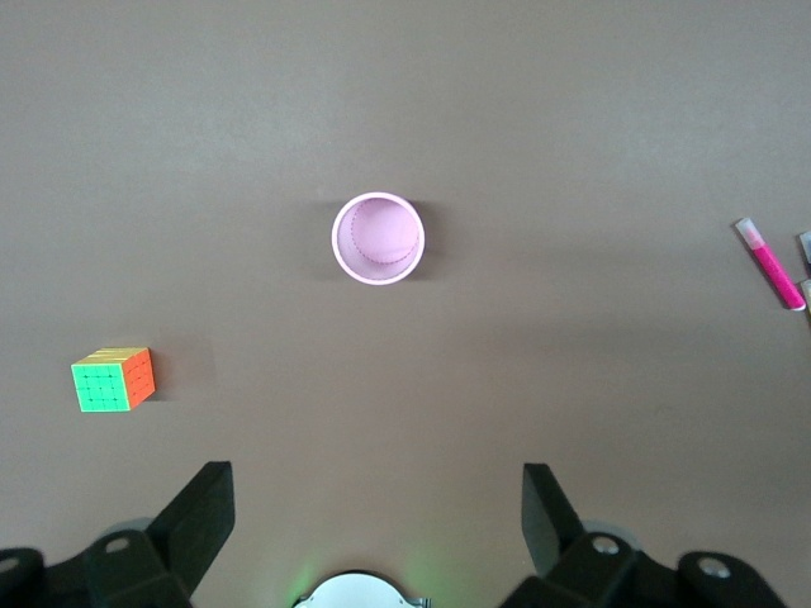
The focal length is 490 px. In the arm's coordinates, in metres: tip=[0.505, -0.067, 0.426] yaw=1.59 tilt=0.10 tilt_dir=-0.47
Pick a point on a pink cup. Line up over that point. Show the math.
Pink cup: at (378, 233)
Going straight down, the gripper lands at: (417, 297)
Error right in the picture ≈ -0.043 m
Error up in the picture ≈ 0.077 m
Picture right, in the arm's axes = (cos(yaw), sin(yaw)) = (cos(1.59), sin(1.59)) = (-0.019, 1.000)
Picture up, in the arm's axes = (-sin(yaw), cos(yaw)) = (-1.000, -0.019)
Move = error right × picture right + error up × picture up = -0.043 × (-0.019, 1.000) + 0.077 × (-1.000, -0.019) = (-0.076, -0.044) m
Target = tip + move = (0.505, -0.067) + (-0.076, -0.044) = (0.429, -0.111) m
Distance to move = √((-0.076)² + (-0.044)²) = 0.088 m
Lined up before moving (within 0.02 m)? 0.088 ≥ 0.02, so no
